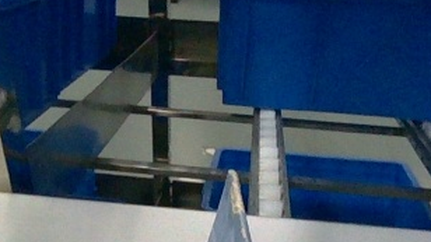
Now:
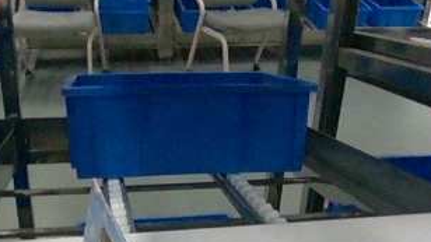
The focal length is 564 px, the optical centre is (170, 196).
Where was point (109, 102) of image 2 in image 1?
[278, 7]
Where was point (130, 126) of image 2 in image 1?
[301, 43]
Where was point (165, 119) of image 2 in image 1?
[351, 37]
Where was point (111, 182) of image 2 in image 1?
[264, 114]
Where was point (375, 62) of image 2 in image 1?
out of view
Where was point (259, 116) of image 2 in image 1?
out of view
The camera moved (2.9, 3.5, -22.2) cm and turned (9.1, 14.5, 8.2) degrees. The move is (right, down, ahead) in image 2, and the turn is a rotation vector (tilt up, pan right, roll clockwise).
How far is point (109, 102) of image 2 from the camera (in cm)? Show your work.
Same point in image 1: (278, 7)
Lens distortion: small
Without the rotation = (278, 7) rotated by (-9.1, -14.5, -8.2) degrees = (112, 101)
Parallax in x = 112 - 109 = 3 px, too small to triangulate
Depth by eye ≈ 101.6 cm
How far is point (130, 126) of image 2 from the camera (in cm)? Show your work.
Same point in image 1: (301, 43)
Lens distortion: small
Without the rotation = (301, 43) rotated by (-9.1, -14.5, -8.2) degrees = (139, 132)
Parallax in x = 139 - 130 = 9 px, too small to triangulate
Depth by eye ≈ 103.7 cm
